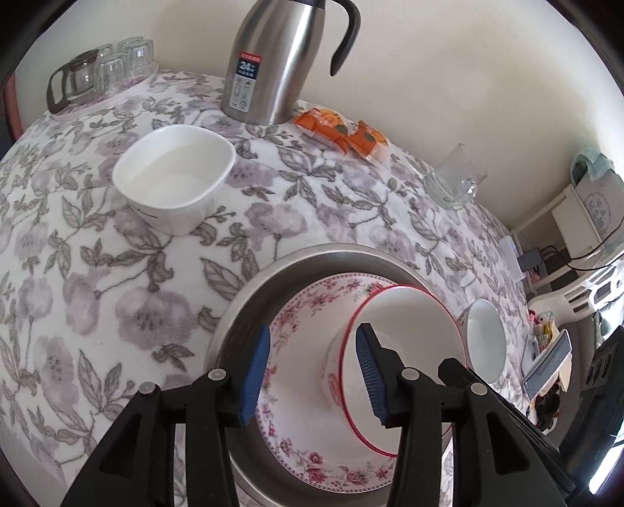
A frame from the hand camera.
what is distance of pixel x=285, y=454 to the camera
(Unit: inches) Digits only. 4.7
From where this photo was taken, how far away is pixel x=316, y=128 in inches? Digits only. 12.6
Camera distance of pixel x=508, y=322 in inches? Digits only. 14.0
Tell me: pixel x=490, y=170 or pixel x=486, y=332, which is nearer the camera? pixel x=486, y=332
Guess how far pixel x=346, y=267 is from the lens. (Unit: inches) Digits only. 7.7
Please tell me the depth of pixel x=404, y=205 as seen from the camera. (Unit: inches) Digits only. 13.4
